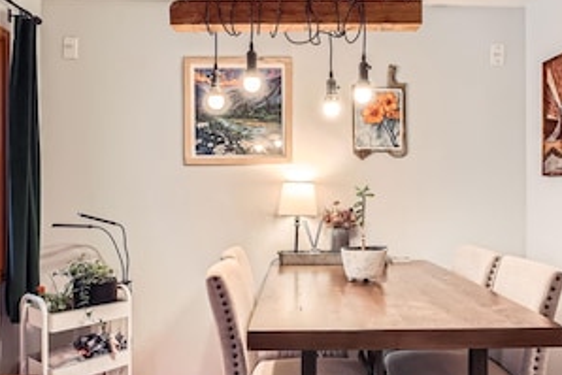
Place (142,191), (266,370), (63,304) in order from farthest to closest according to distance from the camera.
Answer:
(142,191), (63,304), (266,370)

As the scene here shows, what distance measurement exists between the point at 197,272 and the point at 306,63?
4.76 feet

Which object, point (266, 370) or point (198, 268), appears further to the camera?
point (198, 268)

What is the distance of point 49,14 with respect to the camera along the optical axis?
3.42 metres

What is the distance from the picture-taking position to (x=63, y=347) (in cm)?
318

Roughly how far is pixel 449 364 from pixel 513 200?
1.62 metres

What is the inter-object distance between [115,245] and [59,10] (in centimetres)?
146

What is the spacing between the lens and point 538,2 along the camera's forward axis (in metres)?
3.16

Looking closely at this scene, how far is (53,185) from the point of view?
3410mm

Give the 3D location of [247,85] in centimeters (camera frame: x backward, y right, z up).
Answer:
(-244, -14, 45)

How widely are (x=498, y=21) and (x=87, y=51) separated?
2.54 m

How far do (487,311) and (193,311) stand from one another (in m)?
2.04

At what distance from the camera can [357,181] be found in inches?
131

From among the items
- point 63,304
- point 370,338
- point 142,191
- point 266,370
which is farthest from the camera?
point 142,191

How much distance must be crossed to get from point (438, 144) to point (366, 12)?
1.15 meters

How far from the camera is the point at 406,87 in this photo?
333 centimetres

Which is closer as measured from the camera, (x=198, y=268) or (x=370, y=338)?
(x=370, y=338)

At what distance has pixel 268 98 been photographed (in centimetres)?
336

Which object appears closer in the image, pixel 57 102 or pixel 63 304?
pixel 63 304

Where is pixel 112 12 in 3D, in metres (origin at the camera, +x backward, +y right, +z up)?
(-3.40, -1.00, 1.06)

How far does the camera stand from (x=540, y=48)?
3.14 metres

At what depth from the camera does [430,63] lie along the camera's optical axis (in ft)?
10.9

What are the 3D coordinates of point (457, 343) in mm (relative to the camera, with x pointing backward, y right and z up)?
(-1541, 523, -461)
